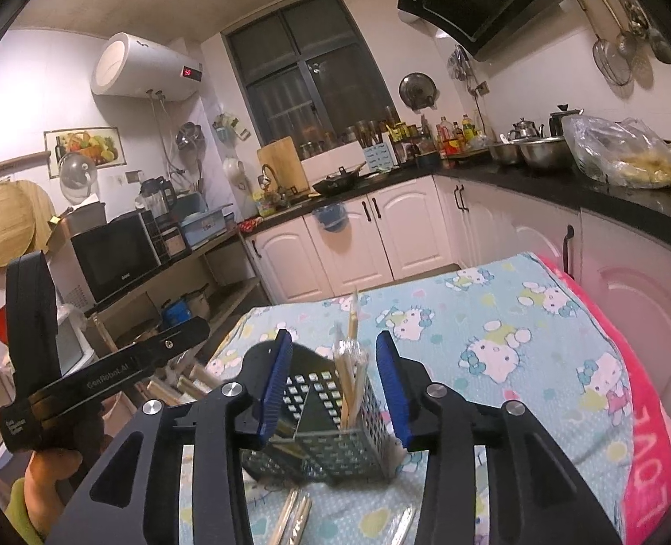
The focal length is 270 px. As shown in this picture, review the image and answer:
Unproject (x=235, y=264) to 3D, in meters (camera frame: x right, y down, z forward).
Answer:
(-0.684, -0.053, 1.779)

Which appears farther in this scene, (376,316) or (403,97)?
(403,97)

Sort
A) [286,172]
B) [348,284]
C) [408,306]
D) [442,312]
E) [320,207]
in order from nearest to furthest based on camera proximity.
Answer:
1. [442,312]
2. [408,306]
3. [320,207]
4. [348,284]
5. [286,172]

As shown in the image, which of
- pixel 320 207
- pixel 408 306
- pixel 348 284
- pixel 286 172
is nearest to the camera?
pixel 408 306

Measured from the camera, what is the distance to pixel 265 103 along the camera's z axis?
2.032 meters

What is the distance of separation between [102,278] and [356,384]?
998 millimetres

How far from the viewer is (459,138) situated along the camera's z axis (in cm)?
150.9

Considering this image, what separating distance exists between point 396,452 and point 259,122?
2.444 meters

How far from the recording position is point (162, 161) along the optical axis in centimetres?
150.2

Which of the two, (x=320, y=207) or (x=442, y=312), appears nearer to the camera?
(x=442, y=312)

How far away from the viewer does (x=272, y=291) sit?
1840mm

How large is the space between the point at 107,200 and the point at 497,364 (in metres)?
1.723

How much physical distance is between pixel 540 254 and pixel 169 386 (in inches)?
29.59

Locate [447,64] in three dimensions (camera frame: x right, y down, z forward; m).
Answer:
(0.851, -1.571, 1.473)

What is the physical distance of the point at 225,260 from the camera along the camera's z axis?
1775mm

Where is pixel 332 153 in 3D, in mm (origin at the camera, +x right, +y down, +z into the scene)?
(-22, -924, 1985)

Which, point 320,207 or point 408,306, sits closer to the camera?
point 408,306

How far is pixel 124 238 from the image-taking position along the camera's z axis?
834 millimetres

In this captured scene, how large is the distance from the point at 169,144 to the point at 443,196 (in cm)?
190.4

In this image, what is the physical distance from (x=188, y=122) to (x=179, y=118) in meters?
0.165

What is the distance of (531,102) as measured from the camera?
860 mm

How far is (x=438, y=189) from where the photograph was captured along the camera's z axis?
4.769 ft

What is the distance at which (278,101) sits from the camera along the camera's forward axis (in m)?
2.018
